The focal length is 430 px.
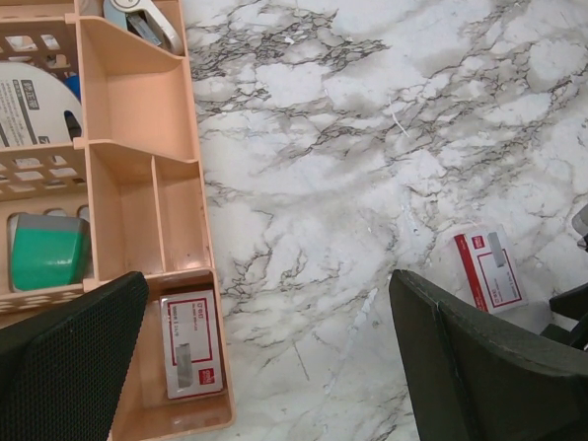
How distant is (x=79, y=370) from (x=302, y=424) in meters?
0.243

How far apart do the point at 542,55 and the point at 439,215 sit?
0.671 ft

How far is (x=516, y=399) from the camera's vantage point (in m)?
0.071

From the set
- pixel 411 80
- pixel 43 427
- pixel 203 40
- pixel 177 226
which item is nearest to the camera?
pixel 43 427

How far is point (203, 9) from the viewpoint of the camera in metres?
0.369

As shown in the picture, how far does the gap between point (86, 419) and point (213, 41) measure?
32.9 cm

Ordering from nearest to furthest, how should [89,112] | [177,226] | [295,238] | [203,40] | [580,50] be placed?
[89,112] < [177,226] < [295,238] < [203,40] < [580,50]

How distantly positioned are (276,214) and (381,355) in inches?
5.34

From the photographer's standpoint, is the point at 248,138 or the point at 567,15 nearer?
the point at 248,138

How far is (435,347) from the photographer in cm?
10.7

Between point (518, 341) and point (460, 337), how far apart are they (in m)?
0.012

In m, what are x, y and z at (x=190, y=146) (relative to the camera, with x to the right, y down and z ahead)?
(-0.073, -0.052, 0.303)

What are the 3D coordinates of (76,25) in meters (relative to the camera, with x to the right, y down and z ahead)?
(-0.129, -0.116, 0.251)

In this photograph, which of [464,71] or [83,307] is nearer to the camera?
[83,307]

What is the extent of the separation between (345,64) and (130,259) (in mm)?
245

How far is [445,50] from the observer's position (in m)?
0.401

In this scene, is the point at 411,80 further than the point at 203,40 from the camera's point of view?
Yes

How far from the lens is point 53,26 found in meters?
0.255

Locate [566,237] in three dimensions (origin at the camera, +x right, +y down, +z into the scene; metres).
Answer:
(0.241, 0.015, 0.377)

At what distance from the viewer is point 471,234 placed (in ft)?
1.178

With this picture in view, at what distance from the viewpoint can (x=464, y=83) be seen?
39.6 centimetres

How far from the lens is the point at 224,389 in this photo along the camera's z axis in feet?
0.937

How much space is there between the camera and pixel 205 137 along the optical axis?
0.343m
